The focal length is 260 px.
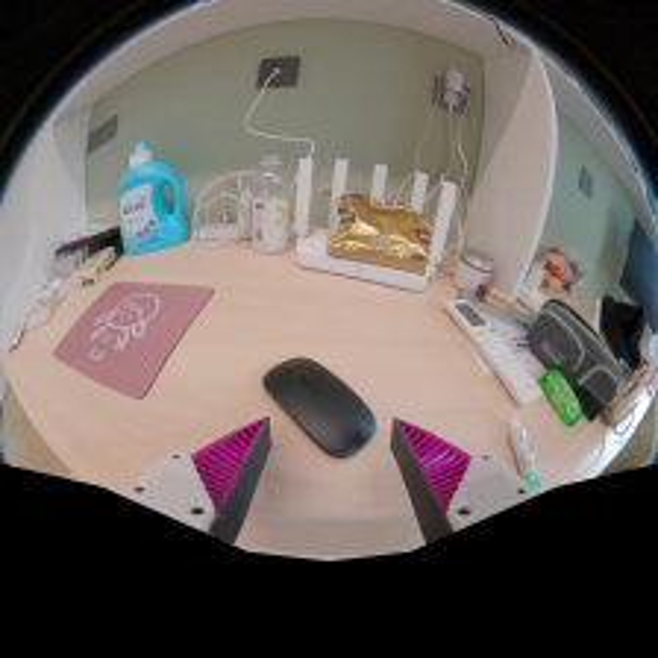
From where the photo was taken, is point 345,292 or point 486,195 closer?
point 345,292

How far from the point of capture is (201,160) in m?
0.45

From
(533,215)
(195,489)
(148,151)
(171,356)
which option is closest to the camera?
(195,489)

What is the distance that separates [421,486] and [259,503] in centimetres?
12.7

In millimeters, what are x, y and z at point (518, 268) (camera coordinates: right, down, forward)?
(317, -100, 335)

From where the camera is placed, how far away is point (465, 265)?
38.9 cm

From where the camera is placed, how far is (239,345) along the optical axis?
278 millimetres

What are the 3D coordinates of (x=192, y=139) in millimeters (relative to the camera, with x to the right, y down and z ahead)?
(-323, -444, 409)

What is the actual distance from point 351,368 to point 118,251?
663 mm

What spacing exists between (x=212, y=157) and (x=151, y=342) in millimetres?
451

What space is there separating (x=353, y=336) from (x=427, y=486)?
0.23 metres

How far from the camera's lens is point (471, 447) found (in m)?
0.20

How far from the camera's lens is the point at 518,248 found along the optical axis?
33.1 cm

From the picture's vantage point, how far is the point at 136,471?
0.473ft

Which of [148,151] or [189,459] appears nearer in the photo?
[189,459]

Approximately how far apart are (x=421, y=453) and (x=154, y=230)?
0.62 m

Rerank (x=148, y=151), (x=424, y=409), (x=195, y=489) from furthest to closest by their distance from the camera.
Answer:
(x=148, y=151) → (x=424, y=409) → (x=195, y=489)

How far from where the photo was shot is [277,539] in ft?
0.43

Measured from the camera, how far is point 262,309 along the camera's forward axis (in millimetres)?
332

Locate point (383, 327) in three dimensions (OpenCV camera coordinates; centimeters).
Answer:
(6.9, -0.1, 32.3)

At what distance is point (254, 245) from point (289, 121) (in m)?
0.29

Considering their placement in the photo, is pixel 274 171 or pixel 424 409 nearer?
pixel 424 409

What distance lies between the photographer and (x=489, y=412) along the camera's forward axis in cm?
22.7
